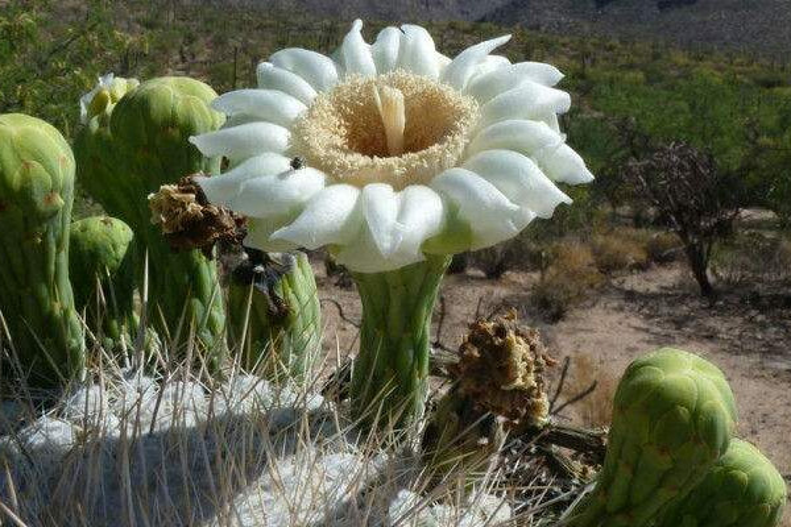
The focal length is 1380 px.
I'm curious how long the green cactus bud at 141,173 is. [mm] 85
In this image, is the green cactus bud at 141,173 narrower than 16mm? no
Can you tell whether the dried brown flower remnant at 504,370 is broader than 60mm? no
How long is it, the flower center? [mm] 48
what's the real distance the dried brown flower remnant at 504,370 to the flower center at 385,129
[mm] 71
Can you tell me which is farther away, the green cactus bud at 141,173 or the dried brown flower remnant at 504,370? green cactus bud
